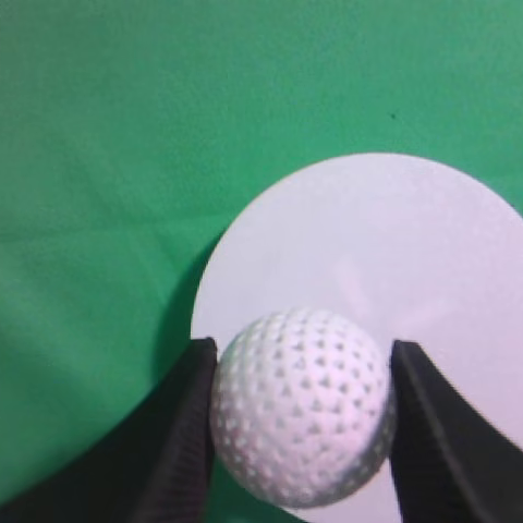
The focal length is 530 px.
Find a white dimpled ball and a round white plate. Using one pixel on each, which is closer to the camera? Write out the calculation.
White dimpled ball: at (303, 406), depth: about 9.6 cm
Round white plate: at (428, 263), depth: about 18.0 cm
Comparison: 9.6 < 18.0
Closer to the camera: white dimpled ball
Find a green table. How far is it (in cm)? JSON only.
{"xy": [81, 163], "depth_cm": 21.1}
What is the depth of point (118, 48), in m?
0.21
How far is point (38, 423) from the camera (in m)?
0.20
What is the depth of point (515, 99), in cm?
18.5
